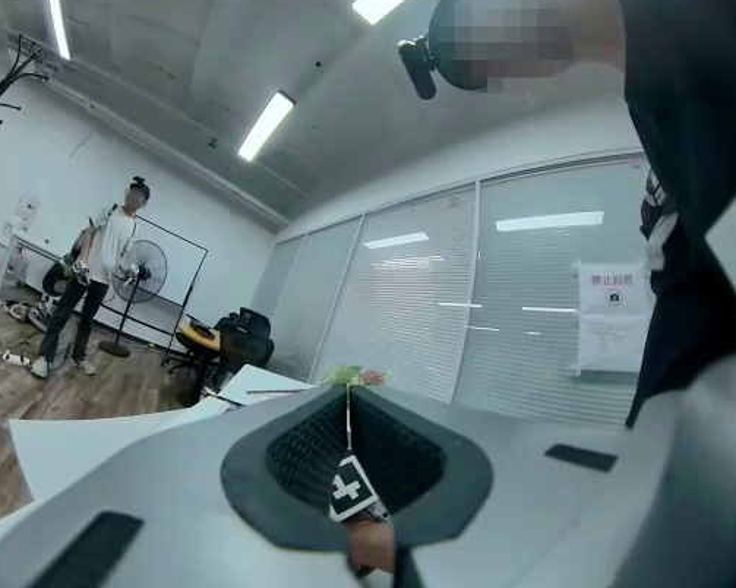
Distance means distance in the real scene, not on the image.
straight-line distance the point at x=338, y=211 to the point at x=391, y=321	5.5 feet.
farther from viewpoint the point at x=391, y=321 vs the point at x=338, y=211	The point at x=338, y=211.
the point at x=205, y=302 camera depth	10.3 feet.
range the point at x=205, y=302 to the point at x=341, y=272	8.7 feet.
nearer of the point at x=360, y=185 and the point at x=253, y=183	The point at x=360, y=185.
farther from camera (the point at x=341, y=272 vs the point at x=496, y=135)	The point at x=341, y=272.
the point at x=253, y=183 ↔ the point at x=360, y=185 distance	7.3 feet.
